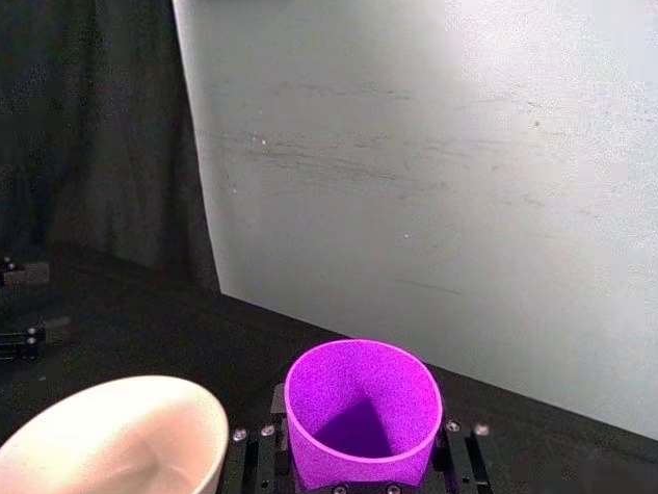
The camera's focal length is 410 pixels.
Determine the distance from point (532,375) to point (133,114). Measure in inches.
roughly 35.9 in
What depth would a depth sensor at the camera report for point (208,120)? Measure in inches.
roughly 35.7 in
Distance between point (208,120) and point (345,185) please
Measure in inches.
roughly 14.3 in
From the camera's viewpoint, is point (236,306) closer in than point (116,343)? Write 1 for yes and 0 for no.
0
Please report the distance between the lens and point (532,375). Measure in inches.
roughly 28.1 in
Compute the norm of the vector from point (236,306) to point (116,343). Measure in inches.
roughly 6.0 in
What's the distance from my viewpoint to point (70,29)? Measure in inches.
roughly 28.6 in
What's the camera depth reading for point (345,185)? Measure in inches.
roughly 30.8 in
